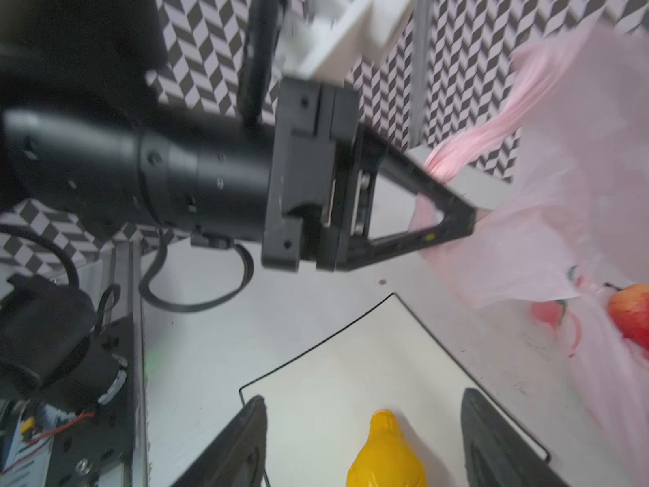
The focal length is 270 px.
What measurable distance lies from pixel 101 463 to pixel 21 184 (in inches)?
11.25

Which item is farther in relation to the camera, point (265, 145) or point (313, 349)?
point (313, 349)

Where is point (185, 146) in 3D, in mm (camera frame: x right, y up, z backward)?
(-55, 36, -112)

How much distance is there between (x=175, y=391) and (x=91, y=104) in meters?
0.309

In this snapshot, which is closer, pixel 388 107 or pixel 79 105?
pixel 79 105

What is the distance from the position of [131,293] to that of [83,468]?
0.748 feet

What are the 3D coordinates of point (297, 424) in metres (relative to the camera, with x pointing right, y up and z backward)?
(-0.027, -0.172, -0.276)

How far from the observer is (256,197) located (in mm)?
113

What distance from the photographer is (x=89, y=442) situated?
0.287 m

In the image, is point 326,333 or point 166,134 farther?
point 326,333

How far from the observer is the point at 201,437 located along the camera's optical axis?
0.284 meters

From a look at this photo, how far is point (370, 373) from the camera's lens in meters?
0.301

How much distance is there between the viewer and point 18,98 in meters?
0.108

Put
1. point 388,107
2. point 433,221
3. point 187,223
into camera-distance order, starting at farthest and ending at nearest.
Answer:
point 388,107 > point 433,221 > point 187,223

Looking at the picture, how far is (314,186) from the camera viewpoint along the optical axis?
0.329 feet

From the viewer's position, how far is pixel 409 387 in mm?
284

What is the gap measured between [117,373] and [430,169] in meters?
0.388

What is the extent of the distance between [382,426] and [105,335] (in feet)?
1.228

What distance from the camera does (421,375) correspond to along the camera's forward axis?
0.291 m

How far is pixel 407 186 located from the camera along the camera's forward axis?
0.476ft

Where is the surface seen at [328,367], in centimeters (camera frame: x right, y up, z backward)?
(0.6, -13.5, -31.3)

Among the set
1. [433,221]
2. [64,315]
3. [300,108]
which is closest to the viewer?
[300,108]

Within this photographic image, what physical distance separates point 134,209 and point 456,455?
30.1 cm
